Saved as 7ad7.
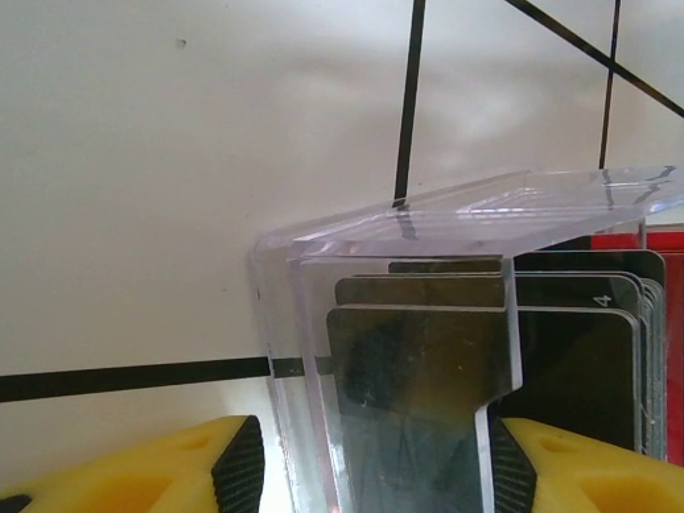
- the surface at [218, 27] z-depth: 9.3 centimetres
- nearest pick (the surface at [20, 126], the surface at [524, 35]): the surface at [20, 126]
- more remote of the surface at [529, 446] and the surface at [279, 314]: the surface at [279, 314]
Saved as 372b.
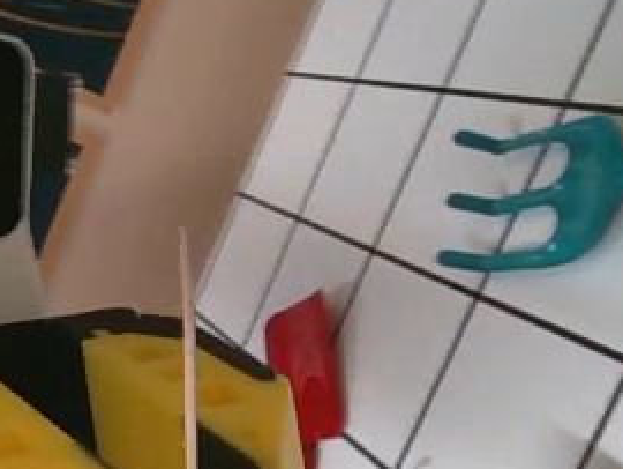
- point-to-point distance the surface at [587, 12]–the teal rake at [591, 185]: 10.5 centimetres
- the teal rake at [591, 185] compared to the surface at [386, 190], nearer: the teal rake at [591, 185]
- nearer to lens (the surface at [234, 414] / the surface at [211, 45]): the surface at [234, 414]
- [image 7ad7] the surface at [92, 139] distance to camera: 8.3 centimetres
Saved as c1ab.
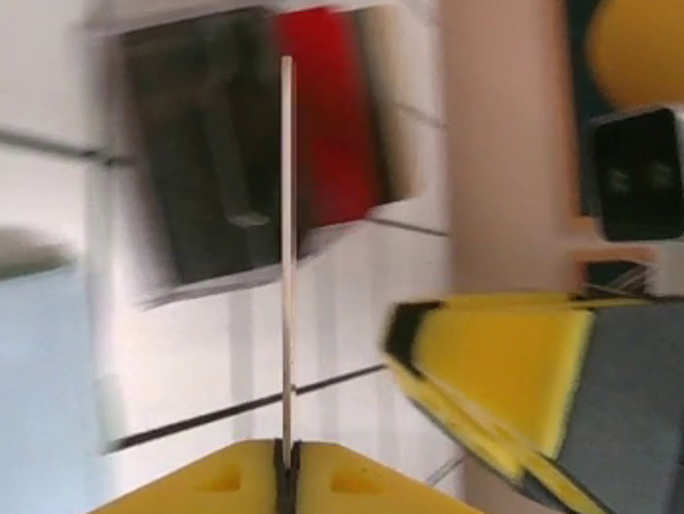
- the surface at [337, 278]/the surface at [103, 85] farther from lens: the surface at [337, 278]
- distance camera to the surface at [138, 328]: 28.1 centimetres
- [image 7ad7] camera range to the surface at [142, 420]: 9.1 centimetres
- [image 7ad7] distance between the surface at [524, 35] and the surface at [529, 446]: 12.1 centimetres
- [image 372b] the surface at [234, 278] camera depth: 68.8 centimetres
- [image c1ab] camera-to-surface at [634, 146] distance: 24.5 centimetres
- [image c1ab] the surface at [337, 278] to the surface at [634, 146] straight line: 24.4 centimetres
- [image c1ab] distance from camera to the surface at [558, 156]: 74.8 centimetres
